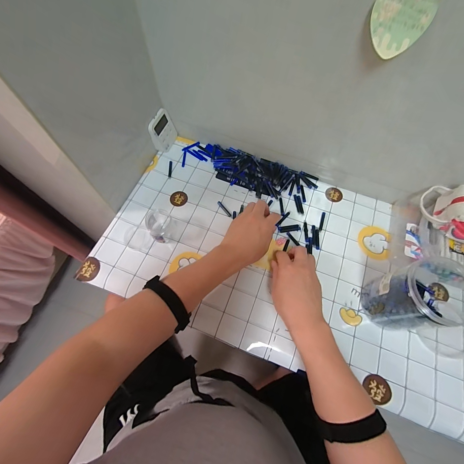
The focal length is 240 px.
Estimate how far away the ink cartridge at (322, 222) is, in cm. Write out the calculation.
Endpoints: (324, 212), (319, 231)
Physical size ~ 4.5 cm
Apparent size = sqrt((324 - 319)**2 + (231 - 212)**2) = 20 px
Distance from the camera = focal length * physical size / apparent size = 240 * 4.5 / 20 = 54.0 cm
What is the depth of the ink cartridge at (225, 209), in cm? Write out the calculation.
Endpoints: (217, 201), (231, 217)
Physical size ~ 4.7 cm
Apparent size = sqrt((231 - 217)**2 + (217 - 201)**2) = 21 px
Distance from the camera = focal length * physical size / apparent size = 240 * 4.7 / 21 = 53.7 cm
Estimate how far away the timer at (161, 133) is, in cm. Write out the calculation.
Endpoints: (154, 116), (170, 148)
Physical size ~ 8.6 cm
Apparent size = sqrt((170 - 154)**2 + (148 - 116)**2) = 36 px
Distance from the camera = focal length * physical size / apparent size = 240 * 8.6 / 36 = 57.3 cm
